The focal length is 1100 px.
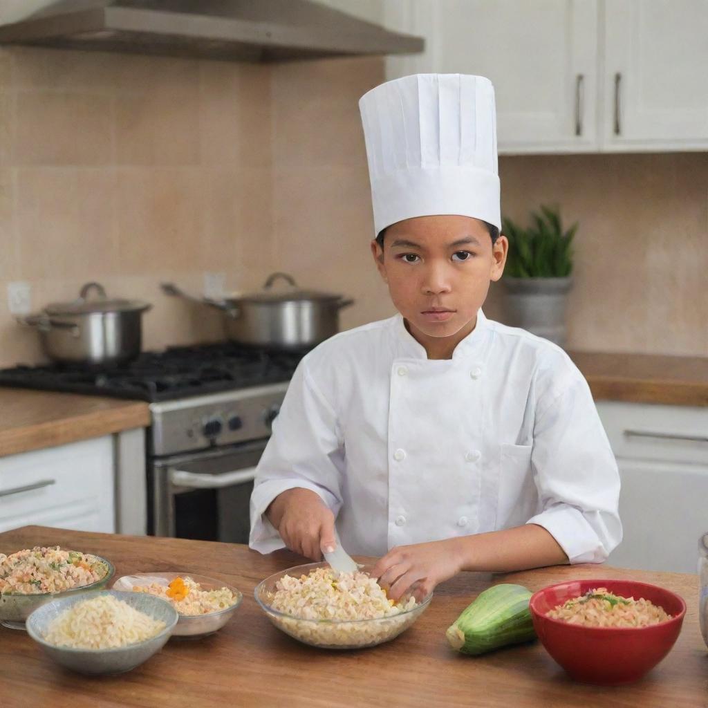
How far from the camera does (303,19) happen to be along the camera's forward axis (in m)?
3.04

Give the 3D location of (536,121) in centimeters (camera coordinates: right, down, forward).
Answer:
(48, -61, 290)

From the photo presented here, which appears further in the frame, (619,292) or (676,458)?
(619,292)

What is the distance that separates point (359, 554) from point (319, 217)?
2.10m

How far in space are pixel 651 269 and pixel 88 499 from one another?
66.2 inches

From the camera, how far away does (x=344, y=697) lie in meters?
1.02

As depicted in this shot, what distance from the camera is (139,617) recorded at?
1111mm

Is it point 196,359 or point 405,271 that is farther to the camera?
point 196,359

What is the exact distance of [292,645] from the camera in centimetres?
116

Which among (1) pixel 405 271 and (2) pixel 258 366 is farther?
(2) pixel 258 366

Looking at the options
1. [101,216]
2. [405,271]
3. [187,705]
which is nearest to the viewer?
[187,705]

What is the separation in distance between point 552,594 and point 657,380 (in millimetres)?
1582

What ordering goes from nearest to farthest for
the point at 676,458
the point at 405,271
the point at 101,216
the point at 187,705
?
the point at 187,705 < the point at 405,271 < the point at 676,458 < the point at 101,216

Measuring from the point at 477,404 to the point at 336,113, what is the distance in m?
2.13

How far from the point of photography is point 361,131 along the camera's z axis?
137 inches

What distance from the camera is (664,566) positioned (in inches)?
106

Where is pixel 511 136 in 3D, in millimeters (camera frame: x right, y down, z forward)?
(421, -579, 2932)

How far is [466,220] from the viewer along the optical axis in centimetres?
150

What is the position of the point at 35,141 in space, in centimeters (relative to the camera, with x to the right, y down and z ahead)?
(-86, -57, 296)

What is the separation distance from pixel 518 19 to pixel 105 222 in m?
1.28

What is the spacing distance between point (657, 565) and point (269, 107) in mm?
1956

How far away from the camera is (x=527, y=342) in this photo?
1623 millimetres

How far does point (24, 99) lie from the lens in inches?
115
